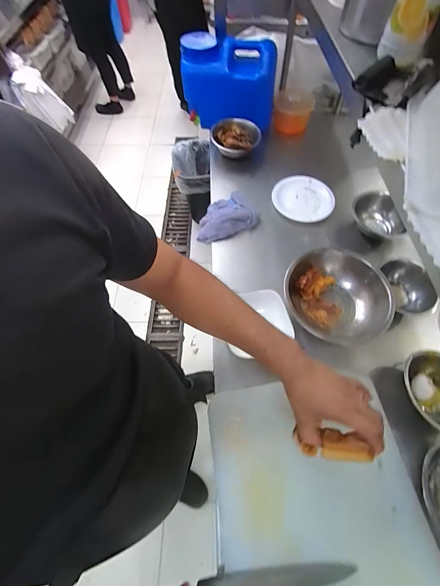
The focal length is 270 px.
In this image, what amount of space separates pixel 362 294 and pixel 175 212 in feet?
5.39

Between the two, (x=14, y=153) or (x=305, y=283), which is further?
(x=305, y=283)

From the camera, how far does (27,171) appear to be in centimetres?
20.0

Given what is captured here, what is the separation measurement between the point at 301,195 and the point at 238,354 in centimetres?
55.9

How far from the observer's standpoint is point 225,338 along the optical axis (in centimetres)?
45.4

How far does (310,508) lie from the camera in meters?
0.49

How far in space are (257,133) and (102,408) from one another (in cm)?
92.0

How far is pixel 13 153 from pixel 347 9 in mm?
646

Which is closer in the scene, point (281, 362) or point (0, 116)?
point (0, 116)

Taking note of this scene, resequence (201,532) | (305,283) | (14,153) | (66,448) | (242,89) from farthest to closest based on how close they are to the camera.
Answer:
(201,532), (242,89), (305,283), (66,448), (14,153)

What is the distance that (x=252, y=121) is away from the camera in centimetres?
90.7

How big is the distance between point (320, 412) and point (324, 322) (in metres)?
0.27

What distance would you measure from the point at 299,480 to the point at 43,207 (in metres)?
0.57

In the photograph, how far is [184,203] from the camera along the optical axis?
6.505ft

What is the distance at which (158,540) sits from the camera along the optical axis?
3.380 ft

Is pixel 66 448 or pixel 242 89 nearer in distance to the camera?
pixel 66 448

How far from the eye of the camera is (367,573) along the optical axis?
0.43 meters

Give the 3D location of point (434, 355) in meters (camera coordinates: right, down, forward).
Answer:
(0.450, 0.128, 0.558)

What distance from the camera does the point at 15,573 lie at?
0.21m

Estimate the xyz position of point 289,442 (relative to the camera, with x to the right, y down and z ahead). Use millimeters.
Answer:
(132, 276, 522)

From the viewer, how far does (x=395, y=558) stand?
0.44 metres

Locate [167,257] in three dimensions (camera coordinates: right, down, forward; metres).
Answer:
(-0.078, -0.056, 0.413)

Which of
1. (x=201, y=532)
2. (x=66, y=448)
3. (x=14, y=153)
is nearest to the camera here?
(x=14, y=153)
